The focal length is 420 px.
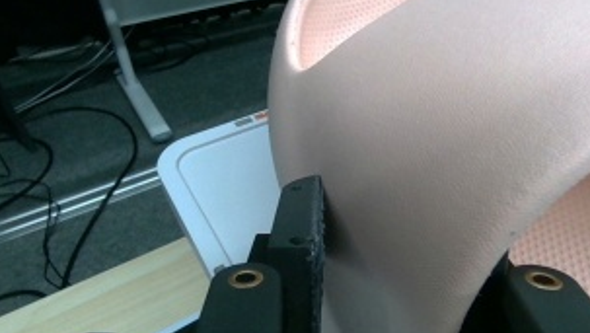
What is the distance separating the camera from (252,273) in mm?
70

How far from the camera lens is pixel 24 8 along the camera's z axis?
178.4 cm

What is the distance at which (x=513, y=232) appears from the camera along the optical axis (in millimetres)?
62

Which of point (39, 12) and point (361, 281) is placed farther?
point (39, 12)

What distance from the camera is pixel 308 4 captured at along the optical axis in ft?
0.544

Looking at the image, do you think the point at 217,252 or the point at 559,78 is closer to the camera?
the point at 559,78

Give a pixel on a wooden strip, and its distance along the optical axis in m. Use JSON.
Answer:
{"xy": [43, 308], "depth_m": 0.369}

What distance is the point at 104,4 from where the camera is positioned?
1.489m

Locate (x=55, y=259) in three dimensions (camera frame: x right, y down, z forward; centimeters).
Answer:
(-64.8, 25.6, 118.8)

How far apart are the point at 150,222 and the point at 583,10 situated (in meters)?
1.308

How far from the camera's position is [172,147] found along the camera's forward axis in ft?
0.740

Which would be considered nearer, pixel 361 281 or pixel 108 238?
pixel 361 281

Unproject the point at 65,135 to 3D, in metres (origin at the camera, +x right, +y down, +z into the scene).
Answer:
(-0.802, -0.108, 1.547)

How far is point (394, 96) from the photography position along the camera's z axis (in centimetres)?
8.9

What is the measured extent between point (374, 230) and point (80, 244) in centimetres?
130.6

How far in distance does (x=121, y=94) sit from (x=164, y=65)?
0.248 metres

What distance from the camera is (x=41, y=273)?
116.0cm

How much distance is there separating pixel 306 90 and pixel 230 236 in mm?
83
